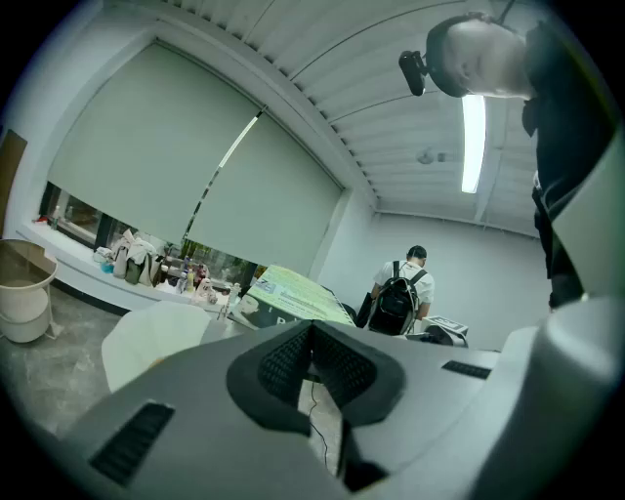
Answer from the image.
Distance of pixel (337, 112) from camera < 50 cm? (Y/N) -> N.
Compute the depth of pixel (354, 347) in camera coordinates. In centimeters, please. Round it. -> The camera sees pixel (354, 347) at a depth of 7 cm.
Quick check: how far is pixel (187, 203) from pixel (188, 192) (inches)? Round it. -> The estimated distance from pixel (188, 192) to pixel (187, 203) is 3 in.
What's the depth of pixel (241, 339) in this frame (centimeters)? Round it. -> The depth of pixel (241, 339) is 7 cm.
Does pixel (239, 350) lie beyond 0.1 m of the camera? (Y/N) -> N.
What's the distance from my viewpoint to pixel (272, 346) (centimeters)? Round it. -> The estimated depth of pixel (272, 346) from the camera is 7 cm.
